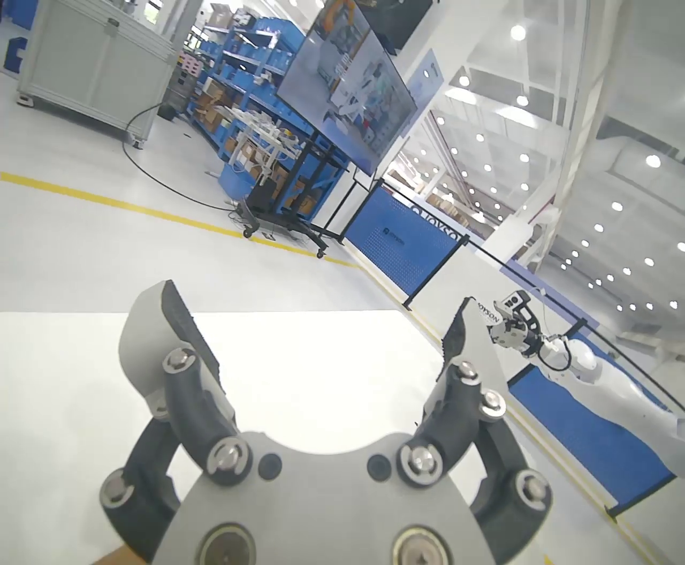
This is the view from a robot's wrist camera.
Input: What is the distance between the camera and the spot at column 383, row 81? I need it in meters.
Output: approximately 2.127 m
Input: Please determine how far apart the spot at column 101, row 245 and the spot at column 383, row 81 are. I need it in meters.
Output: approximately 2.417 m
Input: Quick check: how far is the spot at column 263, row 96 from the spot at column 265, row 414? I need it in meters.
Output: approximately 4.258 m
